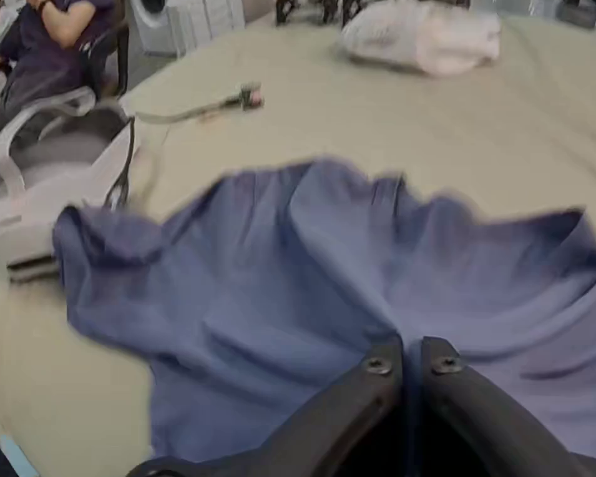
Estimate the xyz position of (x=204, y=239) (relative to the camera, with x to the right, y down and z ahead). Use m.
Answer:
(-0.077, 0.002, 0.291)

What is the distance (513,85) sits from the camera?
41.6 cm

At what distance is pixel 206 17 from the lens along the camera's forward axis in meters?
1.787

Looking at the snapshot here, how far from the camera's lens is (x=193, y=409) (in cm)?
20.3

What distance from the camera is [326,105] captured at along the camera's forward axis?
1.449 feet

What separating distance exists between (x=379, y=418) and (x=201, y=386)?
0.165 metres

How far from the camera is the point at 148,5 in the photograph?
2022 mm

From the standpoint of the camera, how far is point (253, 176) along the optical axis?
0.322 metres

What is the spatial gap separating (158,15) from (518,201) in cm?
257.5

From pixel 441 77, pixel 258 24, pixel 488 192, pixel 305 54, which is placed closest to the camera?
pixel 488 192

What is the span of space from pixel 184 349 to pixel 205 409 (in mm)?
39

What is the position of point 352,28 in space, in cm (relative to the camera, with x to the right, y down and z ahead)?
(7.2, -33.7, 50.1)

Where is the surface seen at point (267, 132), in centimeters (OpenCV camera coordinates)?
(-4.1, -12.6, 42.1)

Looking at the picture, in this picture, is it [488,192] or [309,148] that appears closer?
[488,192]

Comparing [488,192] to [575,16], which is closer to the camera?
[488,192]

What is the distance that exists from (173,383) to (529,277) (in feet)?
0.809

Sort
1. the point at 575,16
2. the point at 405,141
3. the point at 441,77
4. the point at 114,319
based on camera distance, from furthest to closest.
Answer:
the point at 575,16
the point at 441,77
the point at 405,141
the point at 114,319

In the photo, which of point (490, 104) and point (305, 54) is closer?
point (490, 104)

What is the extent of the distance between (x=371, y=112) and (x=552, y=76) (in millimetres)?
334

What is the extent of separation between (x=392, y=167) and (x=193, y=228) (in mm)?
197

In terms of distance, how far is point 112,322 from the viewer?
0.822ft

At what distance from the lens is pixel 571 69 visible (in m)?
0.439

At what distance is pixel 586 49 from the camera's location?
50.2 cm
